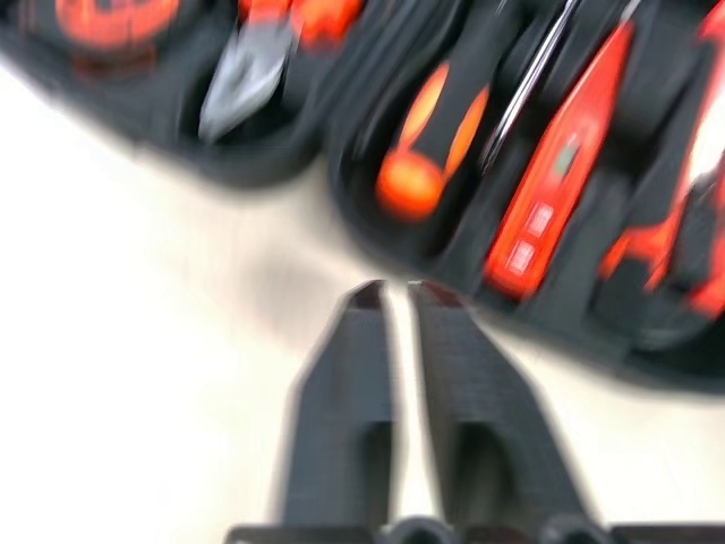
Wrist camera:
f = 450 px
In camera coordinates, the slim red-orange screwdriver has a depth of 137 millimetres.
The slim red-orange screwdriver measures 18 millimetres across.
